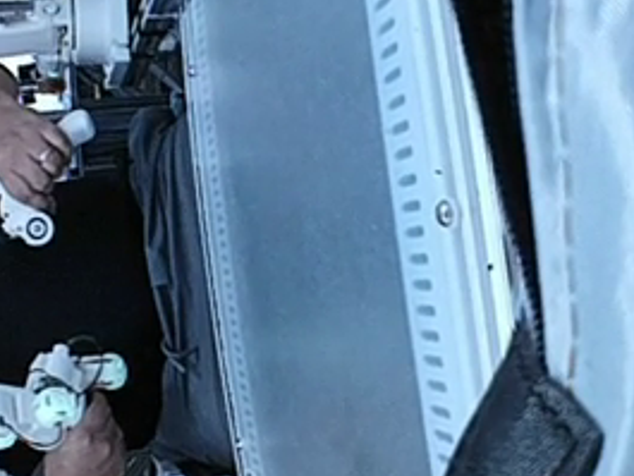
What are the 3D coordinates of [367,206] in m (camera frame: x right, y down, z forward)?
(0.024, -0.015, 0.385)

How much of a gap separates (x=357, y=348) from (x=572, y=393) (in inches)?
14.12

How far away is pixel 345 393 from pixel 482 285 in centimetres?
17.5

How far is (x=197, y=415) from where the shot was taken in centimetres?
94.8

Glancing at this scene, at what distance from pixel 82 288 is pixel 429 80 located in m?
0.776

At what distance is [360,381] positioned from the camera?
0.426 m

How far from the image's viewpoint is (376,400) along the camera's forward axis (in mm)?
406

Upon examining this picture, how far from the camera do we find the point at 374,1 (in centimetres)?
35.0

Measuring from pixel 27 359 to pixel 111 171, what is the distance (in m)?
0.294

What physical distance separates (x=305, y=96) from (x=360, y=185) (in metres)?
0.085

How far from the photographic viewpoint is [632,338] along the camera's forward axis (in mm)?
60

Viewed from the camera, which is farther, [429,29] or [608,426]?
[429,29]

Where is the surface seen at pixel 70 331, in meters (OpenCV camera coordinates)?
(-0.307, 0.118, 0.981)

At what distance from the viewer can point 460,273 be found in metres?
0.308

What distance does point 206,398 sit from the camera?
0.875 m

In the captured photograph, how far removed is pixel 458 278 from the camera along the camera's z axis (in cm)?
31.0

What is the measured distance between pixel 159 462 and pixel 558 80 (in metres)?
1.028

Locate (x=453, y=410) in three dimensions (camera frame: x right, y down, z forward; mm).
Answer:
(55, 71, 327)

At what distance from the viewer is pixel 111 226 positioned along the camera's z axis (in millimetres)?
1039
